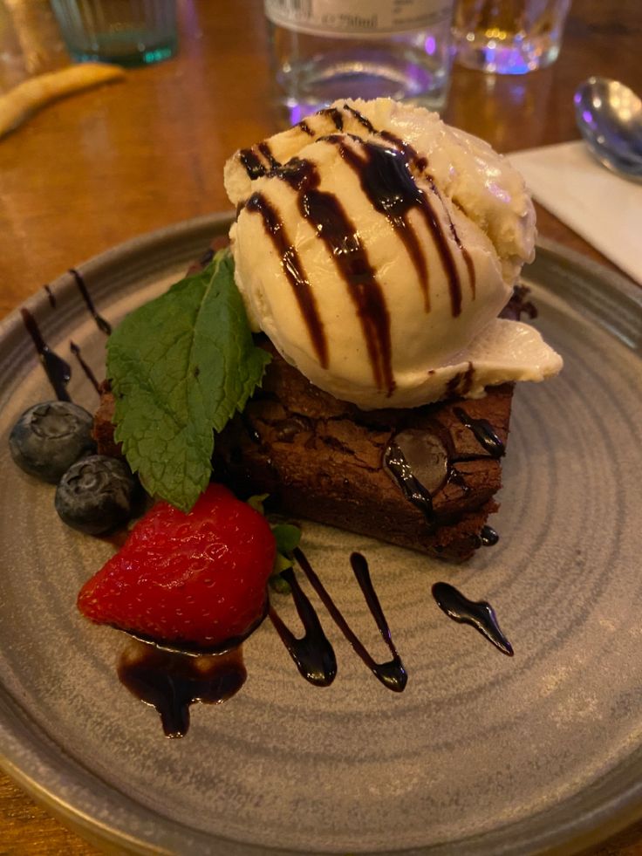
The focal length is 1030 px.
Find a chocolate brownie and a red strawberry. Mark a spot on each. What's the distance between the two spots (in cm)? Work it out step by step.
Chocolate brownie: pixel (356, 455), depth ≈ 20.3 cm
Red strawberry: pixel (187, 573), depth ≈ 19.0 cm
Difference in the image plane ≈ 3.8 cm
Depth difference = 20.3 - 19.0 = 1.3 cm
Distance = √(difference in the image plane² + depth difference²) = √(3.8² + 1.3²) = 4.0 cm
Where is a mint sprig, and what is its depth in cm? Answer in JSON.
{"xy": [182, 380], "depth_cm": 20.3}
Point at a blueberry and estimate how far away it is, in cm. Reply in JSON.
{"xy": [51, 439], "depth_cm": 21.2}
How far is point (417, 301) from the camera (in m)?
0.19
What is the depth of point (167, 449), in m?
0.20
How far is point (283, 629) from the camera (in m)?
0.20
